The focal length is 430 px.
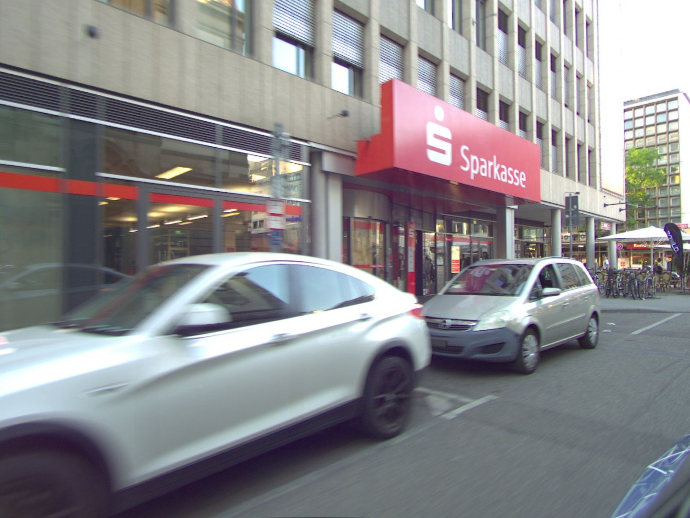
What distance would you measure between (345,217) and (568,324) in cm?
691

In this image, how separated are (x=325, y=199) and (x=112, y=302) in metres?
7.33

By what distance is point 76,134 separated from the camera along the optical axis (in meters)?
6.26

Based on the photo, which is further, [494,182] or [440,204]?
[440,204]

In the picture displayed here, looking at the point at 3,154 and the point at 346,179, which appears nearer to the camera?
the point at 3,154

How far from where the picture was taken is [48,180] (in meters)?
5.97

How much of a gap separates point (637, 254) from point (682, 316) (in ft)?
136

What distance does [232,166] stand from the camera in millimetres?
9507

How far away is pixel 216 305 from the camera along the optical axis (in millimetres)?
4140

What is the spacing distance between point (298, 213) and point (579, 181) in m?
18.2

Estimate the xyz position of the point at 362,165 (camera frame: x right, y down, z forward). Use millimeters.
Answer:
(398, -2196, 10447)

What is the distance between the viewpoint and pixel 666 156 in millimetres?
45456

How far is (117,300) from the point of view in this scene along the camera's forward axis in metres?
3.52

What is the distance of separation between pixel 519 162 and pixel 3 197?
13.8 meters

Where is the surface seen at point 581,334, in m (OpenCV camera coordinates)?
(3.92, 1.21, 7.43)

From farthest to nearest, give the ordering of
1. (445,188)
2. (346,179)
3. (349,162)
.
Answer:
(445,188) > (346,179) > (349,162)

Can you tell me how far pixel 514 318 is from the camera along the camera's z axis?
593 cm

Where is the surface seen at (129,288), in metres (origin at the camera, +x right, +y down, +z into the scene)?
(-1.71, 0.22, 3.30)

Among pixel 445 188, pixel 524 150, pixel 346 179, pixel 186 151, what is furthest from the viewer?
pixel 524 150

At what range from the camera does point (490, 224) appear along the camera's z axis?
2327 cm

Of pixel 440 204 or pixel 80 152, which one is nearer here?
pixel 80 152

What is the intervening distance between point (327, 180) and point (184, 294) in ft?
25.9

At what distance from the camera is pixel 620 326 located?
400 inches
